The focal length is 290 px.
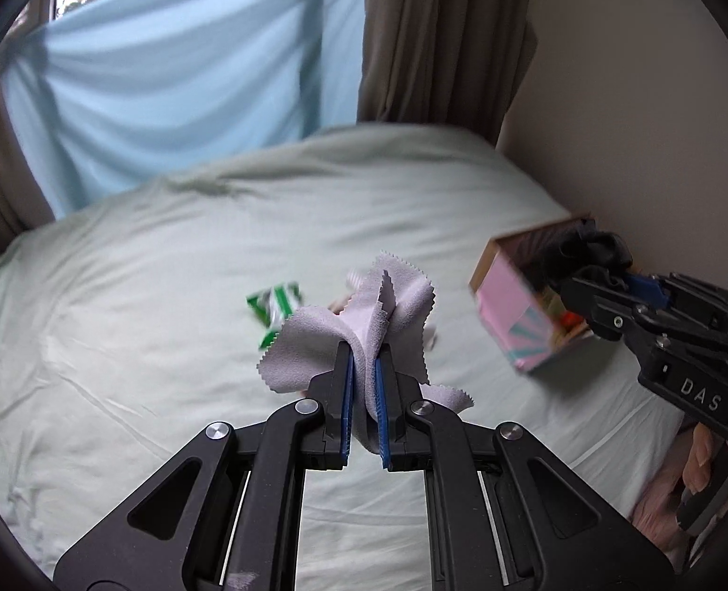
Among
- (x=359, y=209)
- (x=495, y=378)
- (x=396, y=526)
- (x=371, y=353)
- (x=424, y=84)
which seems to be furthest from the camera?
(x=424, y=84)

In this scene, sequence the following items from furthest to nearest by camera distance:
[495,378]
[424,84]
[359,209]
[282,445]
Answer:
[424,84], [359,209], [495,378], [282,445]

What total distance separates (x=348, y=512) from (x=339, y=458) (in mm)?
270

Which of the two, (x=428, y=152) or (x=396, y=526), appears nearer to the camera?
(x=396, y=526)

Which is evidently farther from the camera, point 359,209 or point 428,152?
point 428,152

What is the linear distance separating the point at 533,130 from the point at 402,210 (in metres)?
0.625

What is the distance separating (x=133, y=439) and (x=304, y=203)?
1.727 feet

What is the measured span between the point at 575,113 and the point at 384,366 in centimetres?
96.4

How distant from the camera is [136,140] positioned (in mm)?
574

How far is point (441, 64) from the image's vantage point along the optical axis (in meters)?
0.648

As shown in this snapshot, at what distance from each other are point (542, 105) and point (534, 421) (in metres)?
0.912

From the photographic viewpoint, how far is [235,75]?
1.955 feet

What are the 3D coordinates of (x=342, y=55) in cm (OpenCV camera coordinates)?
(-6.4, -74.5, 66.9)

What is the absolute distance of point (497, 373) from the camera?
14.85 inches

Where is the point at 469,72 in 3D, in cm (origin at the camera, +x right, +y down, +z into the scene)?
(35.1, -72.8, 69.4)

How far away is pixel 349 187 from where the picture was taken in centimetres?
60.9

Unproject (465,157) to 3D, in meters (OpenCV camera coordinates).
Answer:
(0.291, -0.392, 0.727)

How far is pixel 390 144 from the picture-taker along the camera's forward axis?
2.251ft

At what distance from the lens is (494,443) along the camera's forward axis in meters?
0.067

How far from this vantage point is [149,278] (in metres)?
0.417

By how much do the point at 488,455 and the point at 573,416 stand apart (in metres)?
0.415

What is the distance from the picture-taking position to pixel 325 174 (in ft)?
2.022

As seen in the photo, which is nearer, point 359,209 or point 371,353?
point 371,353
